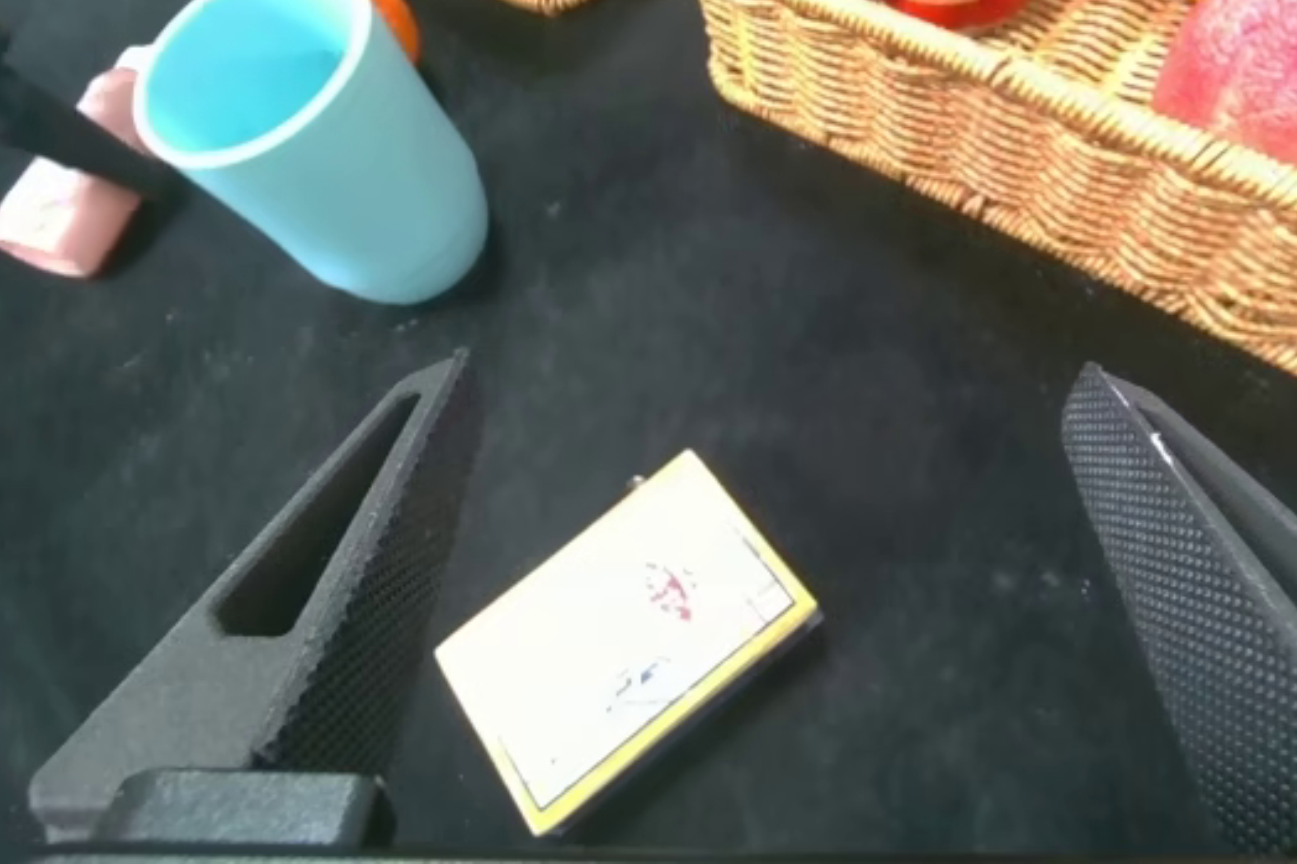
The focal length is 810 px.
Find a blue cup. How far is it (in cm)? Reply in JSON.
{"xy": [290, 142], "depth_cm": 22.4}
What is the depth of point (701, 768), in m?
0.224
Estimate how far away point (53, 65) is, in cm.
42.8
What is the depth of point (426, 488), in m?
0.102
